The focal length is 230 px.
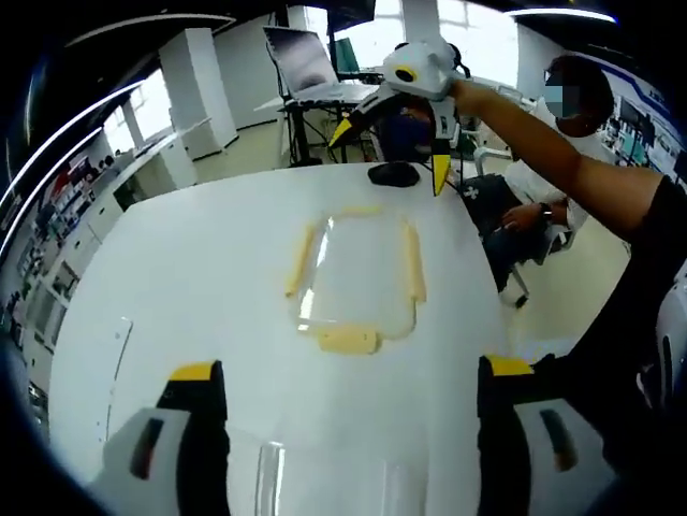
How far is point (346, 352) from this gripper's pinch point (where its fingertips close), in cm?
10.8

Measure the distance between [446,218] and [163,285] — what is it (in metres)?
0.507

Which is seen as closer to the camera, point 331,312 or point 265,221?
point 331,312

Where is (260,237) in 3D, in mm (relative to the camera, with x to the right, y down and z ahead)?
(-148, -34, 356)

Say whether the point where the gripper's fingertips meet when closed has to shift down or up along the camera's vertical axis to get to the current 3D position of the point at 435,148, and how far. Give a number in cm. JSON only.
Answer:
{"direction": "up", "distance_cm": 17.5}

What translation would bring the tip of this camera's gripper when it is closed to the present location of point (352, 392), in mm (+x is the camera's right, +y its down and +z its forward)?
(6, 81, 68)

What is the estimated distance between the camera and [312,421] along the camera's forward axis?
0.174 meters

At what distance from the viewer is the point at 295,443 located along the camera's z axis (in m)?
0.159

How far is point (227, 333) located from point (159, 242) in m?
0.357

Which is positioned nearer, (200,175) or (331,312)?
(331,312)

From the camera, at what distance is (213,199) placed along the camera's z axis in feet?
1.555

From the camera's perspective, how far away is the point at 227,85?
3.067 meters

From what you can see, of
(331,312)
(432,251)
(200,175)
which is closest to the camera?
(331,312)

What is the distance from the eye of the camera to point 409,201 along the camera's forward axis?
1.239 feet

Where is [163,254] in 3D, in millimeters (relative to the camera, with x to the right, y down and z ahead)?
(-397, -7, 364)

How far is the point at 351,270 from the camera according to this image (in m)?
0.292

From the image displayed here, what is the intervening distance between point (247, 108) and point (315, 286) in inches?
193.85

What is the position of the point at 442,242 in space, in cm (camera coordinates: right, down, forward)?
(13.5, -2.2, 30.8)

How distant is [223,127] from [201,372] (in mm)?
4417

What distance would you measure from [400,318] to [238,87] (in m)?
5.060

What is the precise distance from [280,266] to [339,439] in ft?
0.764

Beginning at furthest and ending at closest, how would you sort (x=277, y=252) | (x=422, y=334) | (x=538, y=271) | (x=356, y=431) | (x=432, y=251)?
(x=538, y=271) > (x=277, y=252) > (x=432, y=251) > (x=422, y=334) > (x=356, y=431)

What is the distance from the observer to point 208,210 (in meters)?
0.443

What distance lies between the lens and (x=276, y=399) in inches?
7.49

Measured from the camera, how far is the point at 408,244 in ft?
1.021

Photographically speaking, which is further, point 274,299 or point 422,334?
point 274,299

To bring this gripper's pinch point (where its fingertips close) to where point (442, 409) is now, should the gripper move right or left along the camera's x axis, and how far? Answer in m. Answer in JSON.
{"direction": "right", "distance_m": 0.093}
